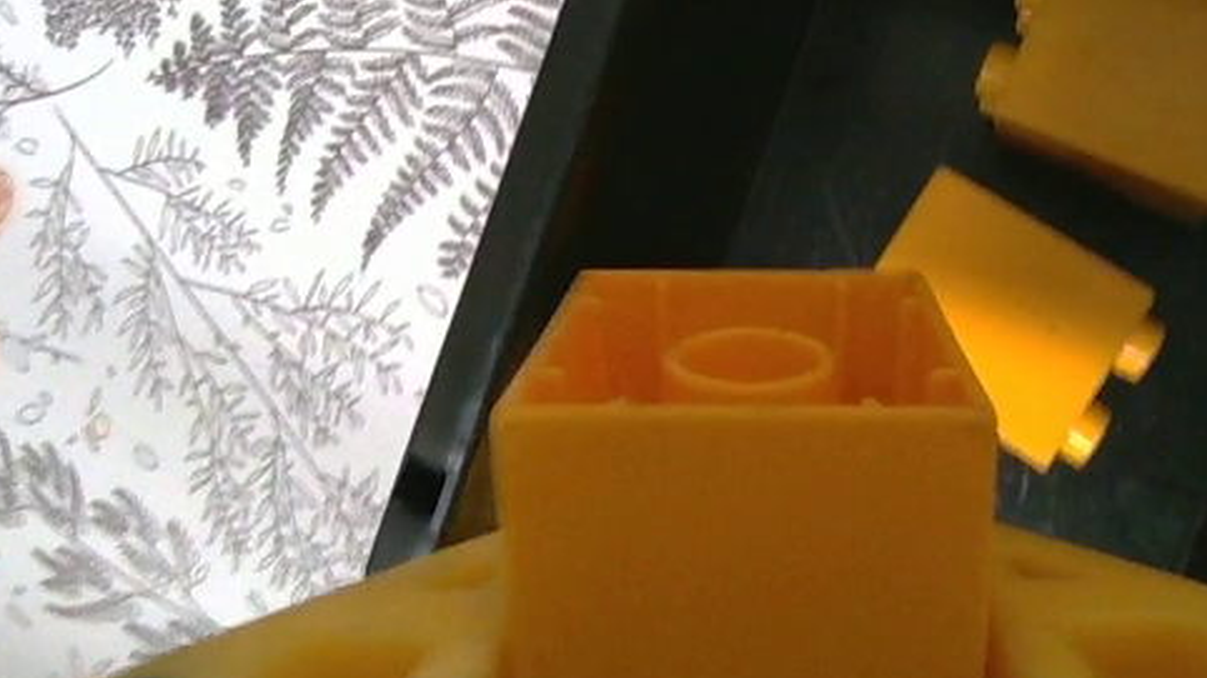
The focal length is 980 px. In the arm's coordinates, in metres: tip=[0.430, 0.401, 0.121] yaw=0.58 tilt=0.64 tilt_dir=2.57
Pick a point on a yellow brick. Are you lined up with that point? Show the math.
Yellow brick: pixel (744, 534)
Going straight down, the gripper lands at: (751, 566)
Offset right in the image ≈ 0.009 m
Offset up in the image ≈ 0.010 m
Image right, in the arm's axes = (cos(yaw), sin(yaw)) = (cos(0.58), sin(0.58)) = (0.836, 0.548)
Image up, in the arm's axes = (-sin(yaw), cos(yaw)) = (-0.548, 0.836)
Move = offset right × image right + offset up × image up = 0.009 × (0.836, 0.548) + 0.010 × (-0.548, 0.836) = (0.002, 0.013) m
New position = tip + move = (0.430, 0.401) + (0.002, 0.013) = (0.432, 0.414) m
Length of the move = √(0.002² + 0.013²) = 0.013 m
Lined up (within 0.02 m)? 0.013 < 0.02, so yes
